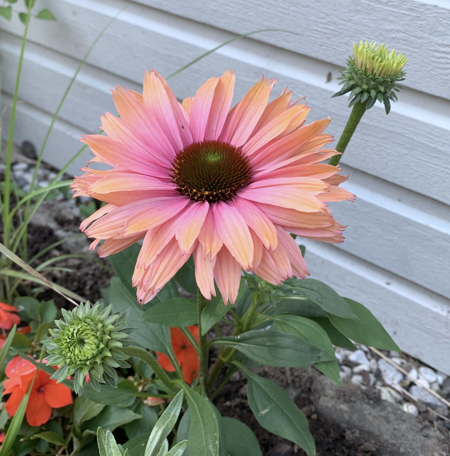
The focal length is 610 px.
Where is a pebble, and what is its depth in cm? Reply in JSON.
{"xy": [425, 396], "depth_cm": 38.3}
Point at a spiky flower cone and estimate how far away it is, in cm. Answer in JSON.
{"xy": [89, 345], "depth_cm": 20.5}
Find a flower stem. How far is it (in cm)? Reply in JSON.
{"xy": [202, 340], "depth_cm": 25.8}
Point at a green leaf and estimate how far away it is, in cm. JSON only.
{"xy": [275, 349], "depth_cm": 25.4}
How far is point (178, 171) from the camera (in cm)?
24.2
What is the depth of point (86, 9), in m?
0.431
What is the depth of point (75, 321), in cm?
21.1
